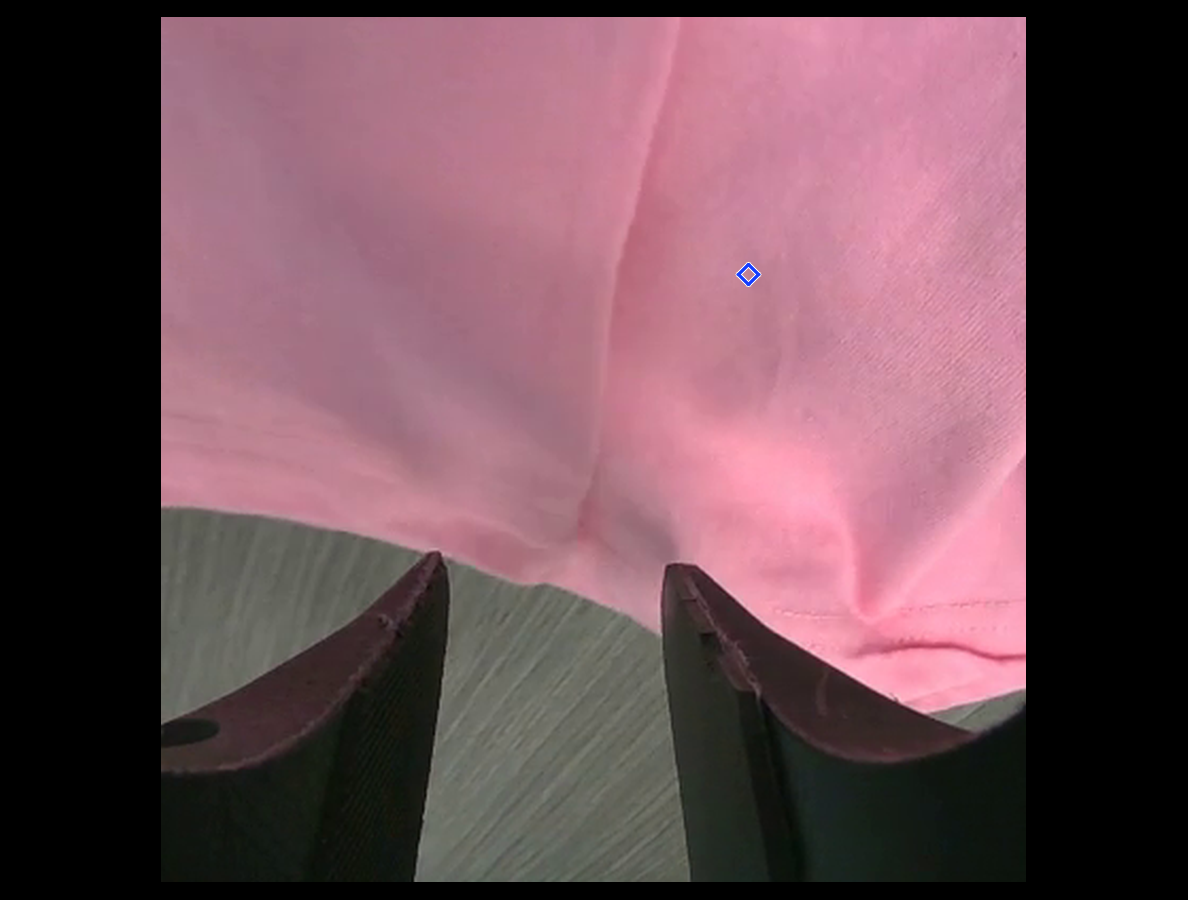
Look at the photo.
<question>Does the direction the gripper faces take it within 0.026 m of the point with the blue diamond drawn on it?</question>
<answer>No.</answer>
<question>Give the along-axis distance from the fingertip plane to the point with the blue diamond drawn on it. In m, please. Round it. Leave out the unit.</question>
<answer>0.03</answer>
